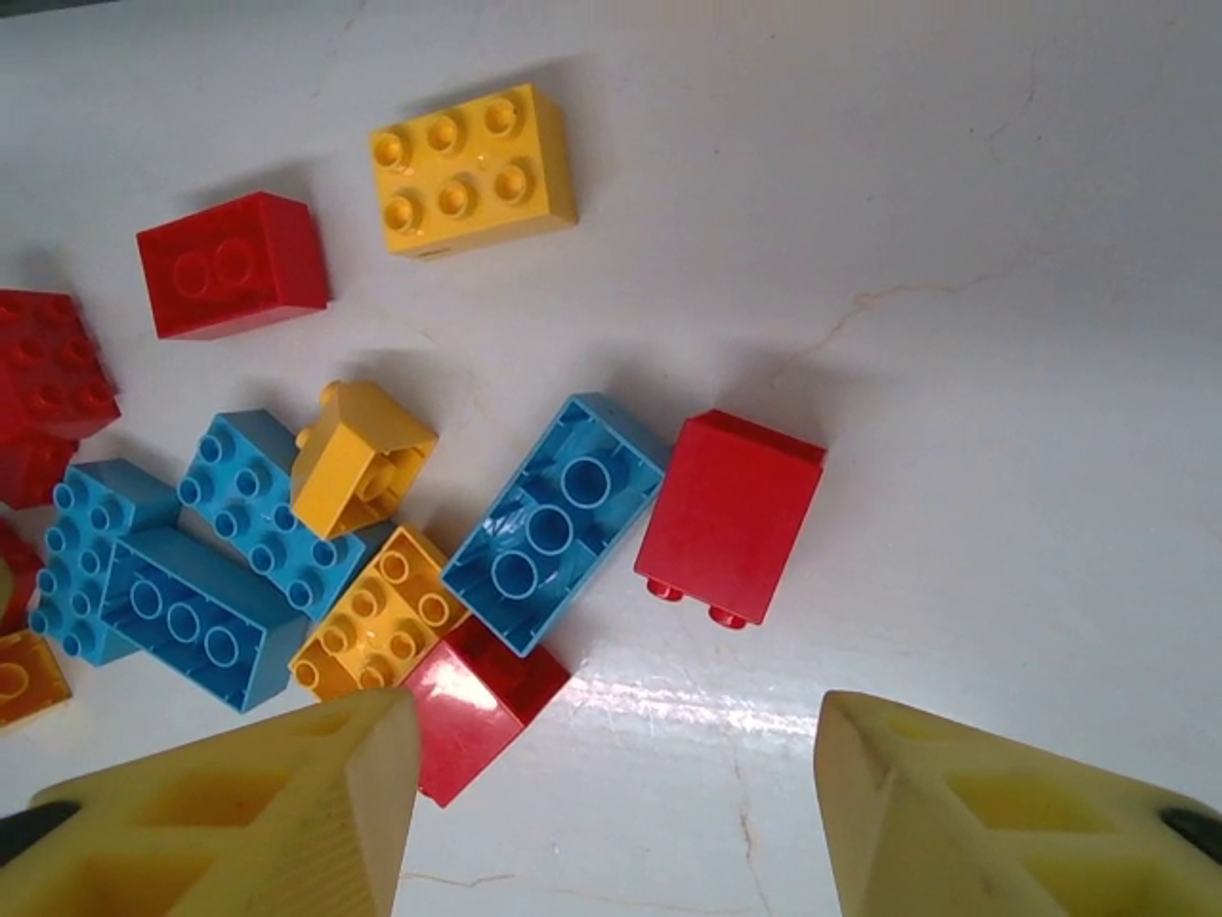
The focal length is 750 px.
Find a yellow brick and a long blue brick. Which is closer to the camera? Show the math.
Yellow brick: at (468, 176), depth: about 18.8 cm
Long blue brick: at (111, 497), depth: about 24.1 cm
Depths: 18.8 < 24.1
Closer to the camera: yellow brick
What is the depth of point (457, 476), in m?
0.221
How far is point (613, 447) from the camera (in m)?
0.189
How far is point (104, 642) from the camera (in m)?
0.250
